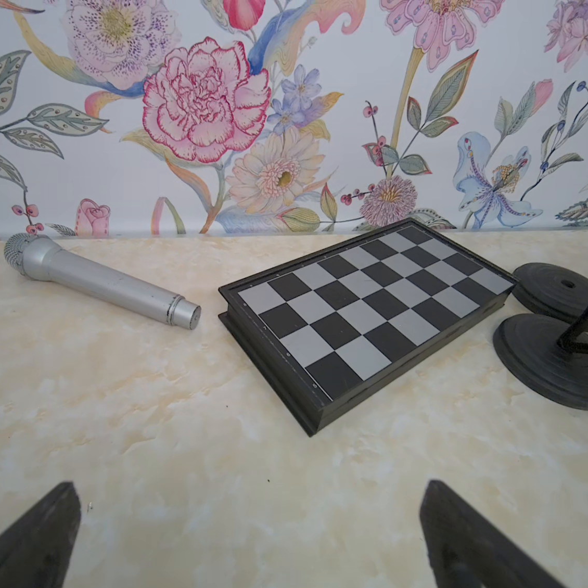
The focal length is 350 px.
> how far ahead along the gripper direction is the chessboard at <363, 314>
Around 24.0 centimeters forward.
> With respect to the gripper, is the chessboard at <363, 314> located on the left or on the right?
Right, judging by the image.
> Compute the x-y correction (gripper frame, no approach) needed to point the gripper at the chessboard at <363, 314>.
You'd move 10.9 centimeters right and 7.5 centimeters down.
